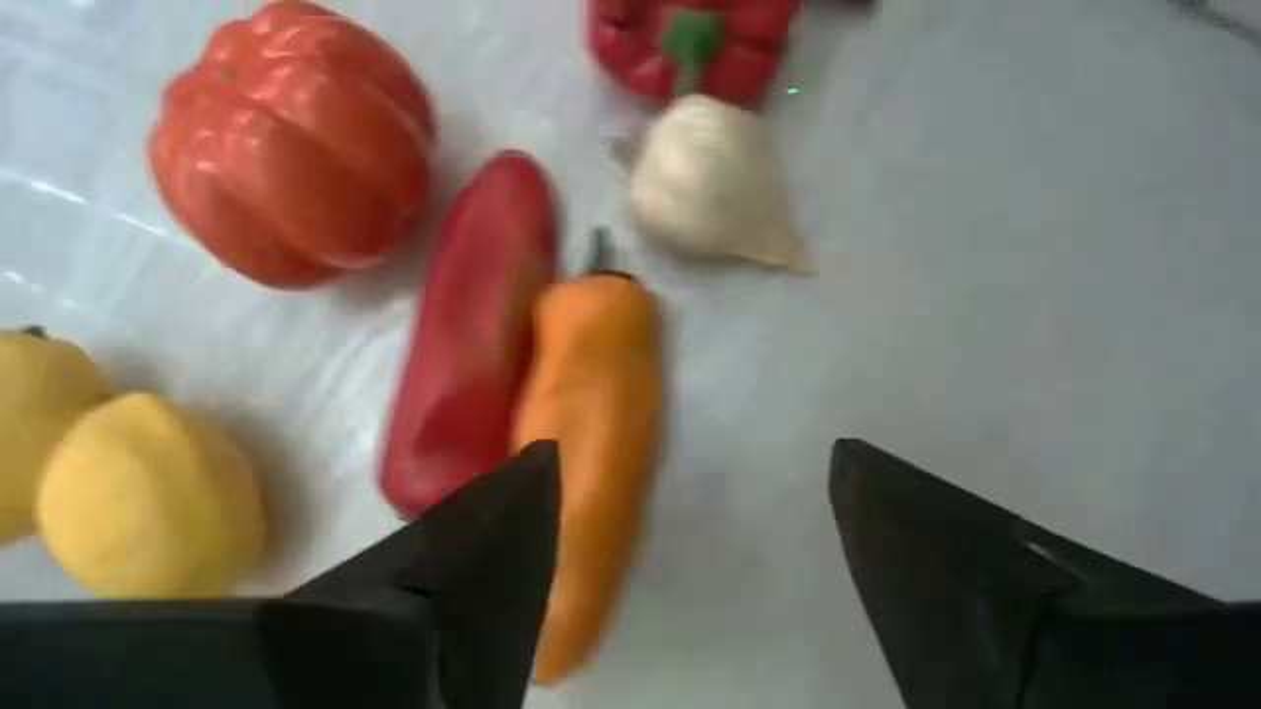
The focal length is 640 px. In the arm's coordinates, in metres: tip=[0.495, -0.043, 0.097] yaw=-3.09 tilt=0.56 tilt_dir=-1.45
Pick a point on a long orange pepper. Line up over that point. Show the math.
Long orange pepper: pixel (590, 444)
Going straight down, the gripper lands at: (684, 482)
Error right in the image ~ -0.027 m
Error up in the image ~ 0.009 m
Image right, in the arm's axes = (cos(yaw), sin(yaw)) = (cos(-3.09), sin(-3.09)) = (-0.999, -0.052)
Image up, in the arm's axes = (-sin(yaw), cos(yaw)) = (0.052, -0.999)
Move = error right * image right + error up * image up = -0.027 * (-0.999, -0.052) + 0.009 * (0.052, -0.999) = (0.027, -0.008) m
Goal = tip + move = (0.495, -0.043) + (0.027, -0.008) = (0.522, -0.051) m
Distance to move = sqrt(0.027**2 + (-0.008)**2) = 0.028 m
Already lined up (within 0.02 m)? 0.028 >= 0.02, so no
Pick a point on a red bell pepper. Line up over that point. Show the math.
Red bell pepper: pixel (688, 46)
Going straight down, the gripper lands at: (684, 482)
Error right in the image ~ 0.002 m
Error up in the image ~ 0.124 m
Image right, in the arm's axes = (cos(yaw), sin(yaw)) = (cos(-3.09), sin(-3.09)) = (-0.999, -0.052)
Image up, in the arm's axes = (-sin(yaw), cos(yaw)) = (0.052, -0.999)
Move = error right * image right + error up * image up = 0.002 * (-0.999, -0.052) + 0.124 * (0.052, -0.999) = (0.004, -0.124) m
Goal = tip + move = (0.495, -0.043) + (0.004, -0.124) = (0.499, -0.167) m
Distance to move = sqrt(0.004**2 + (-0.124)**2) = 0.124 m
Already lined up (within 0.02 m)? 0.124 >= 0.02, so no
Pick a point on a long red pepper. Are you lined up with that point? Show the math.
Long red pepper: pixel (469, 323)
Going straight down, the gripper lands at: (684, 482)
Error right in the image ~ -0.061 m
Error up in the image ~ 0.044 m
Image right, in the arm's axes = (cos(yaw), sin(yaw)) = (cos(-3.09), sin(-3.09)) = (-0.999, -0.052)
Image up, in the arm's axes = (-sin(yaw), cos(yaw)) = (0.052, -0.999)
Move = error right * image right + error up * image up = -0.061 * (-0.999, -0.052) + 0.044 * (0.052, -0.999) = (0.063, -0.041) m
Goal = tip + move = (0.495, -0.043) + (0.063, -0.041) = (0.558, -0.084) m
Distance to move = sqrt(0.063**2 + (-0.041)**2) = 0.075 m
Lined up (within 0.02 m)? 0.075 >= 0.02, so no
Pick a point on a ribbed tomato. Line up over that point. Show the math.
Ribbed tomato: pixel (296, 136)
Going straight down, the gripper lands at: (684, 482)
Error right in the image ~ -0.097 m
Error up in the image ~ 0.084 m
Image right, in the arm's axes = (cos(yaw), sin(yaw)) = (cos(-3.09), sin(-3.09)) = (-0.999, -0.052)
Image up, in the arm's axes = (-sin(yaw), cos(yaw)) = (0.052, -0.999)
Move = error right * image right + error up * image up = -0.097 * (-0.999, -0.052) + 0.084 * (0.052, -0.999) = (0.101, -0.079) m
Goal = tip + move = (0.495, -0.043) + (0.101, -0.079) = (0.596, -0.122) m
Distance to move = sqrt(0.101**2 + (-0.079)**2) = 0.128 m
Already lined up (within 0.02 m)? 0.128 >= 0.02, so no
